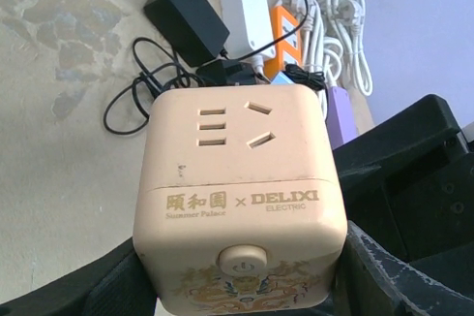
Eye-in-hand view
How wide should I open the fingers to get around the beige socket located at (239,237)? Give it in millimetres. Answer in a sentence.
Answer:
To fit around the beige socket located at (239,237), the fingers should spread 53mm.
From the camera's point of view, which is nearer: the black adapter located at (179,10) or the beige socket located at (239,237)? Answer in a sentence.
Answer:
Of the two, the black adapter located at (179,10) and the beige socket located at (239,237), the one nearest the camera is the beige socket.
